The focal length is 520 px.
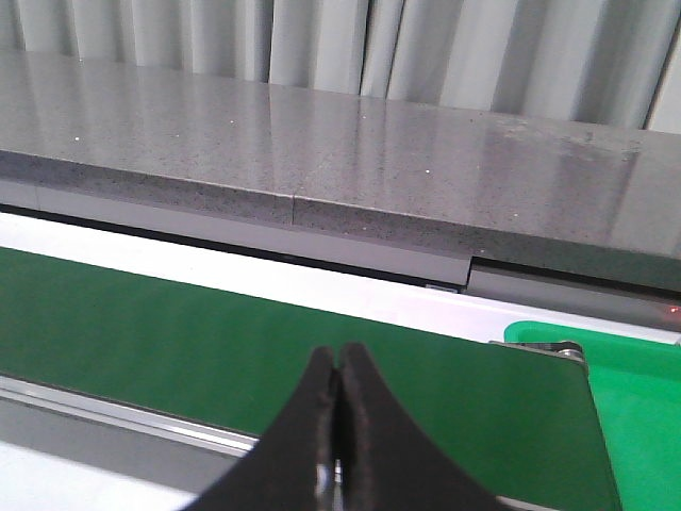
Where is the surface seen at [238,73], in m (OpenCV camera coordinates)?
(-0.235, -0.405, 1.259)

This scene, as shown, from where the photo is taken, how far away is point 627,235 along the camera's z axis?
606 millimetres

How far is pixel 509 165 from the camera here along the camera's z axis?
0.810 m

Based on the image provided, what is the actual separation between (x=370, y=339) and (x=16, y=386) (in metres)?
0.261

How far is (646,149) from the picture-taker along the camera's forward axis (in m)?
0.965

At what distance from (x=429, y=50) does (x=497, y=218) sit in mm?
647

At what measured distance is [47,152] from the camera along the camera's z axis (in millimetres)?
691

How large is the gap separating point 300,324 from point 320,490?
38.6cm

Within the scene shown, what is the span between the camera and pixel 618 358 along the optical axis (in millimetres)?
528

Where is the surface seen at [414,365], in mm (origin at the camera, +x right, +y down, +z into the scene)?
(60, 96, 410)

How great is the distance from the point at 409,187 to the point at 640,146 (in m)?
0.556

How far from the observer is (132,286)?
18.87 inches

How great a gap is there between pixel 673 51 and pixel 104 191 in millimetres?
1068

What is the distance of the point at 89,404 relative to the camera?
361mm

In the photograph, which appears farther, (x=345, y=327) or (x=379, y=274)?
(x=379, y=274)

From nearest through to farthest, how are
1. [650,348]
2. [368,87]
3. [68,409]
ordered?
1. [68,409]
2. [650,348]
3. [368,87]

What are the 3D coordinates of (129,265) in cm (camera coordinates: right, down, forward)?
(-25.3, 2.7, 64.2)

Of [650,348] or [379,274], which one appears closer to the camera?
[650,348]

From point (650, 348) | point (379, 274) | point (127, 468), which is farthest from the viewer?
point (379, 274)

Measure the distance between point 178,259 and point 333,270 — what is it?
0.647 ft

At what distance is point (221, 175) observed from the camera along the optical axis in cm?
67.3

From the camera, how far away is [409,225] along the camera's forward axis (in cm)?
61.5

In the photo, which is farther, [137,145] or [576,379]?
[137,145]
